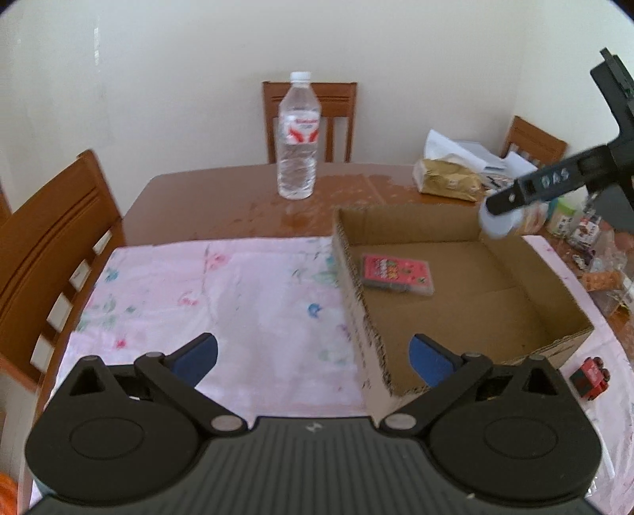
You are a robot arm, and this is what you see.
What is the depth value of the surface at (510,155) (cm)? I'd estimate 117.5 cm.
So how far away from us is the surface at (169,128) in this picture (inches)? Approximately 41.8 in.
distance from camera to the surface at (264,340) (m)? About 0.283 m.
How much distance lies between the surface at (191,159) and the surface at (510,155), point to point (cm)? Around 154.6 cm.
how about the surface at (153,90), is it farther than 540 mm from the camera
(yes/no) yes
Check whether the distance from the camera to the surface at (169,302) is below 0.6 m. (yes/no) yes
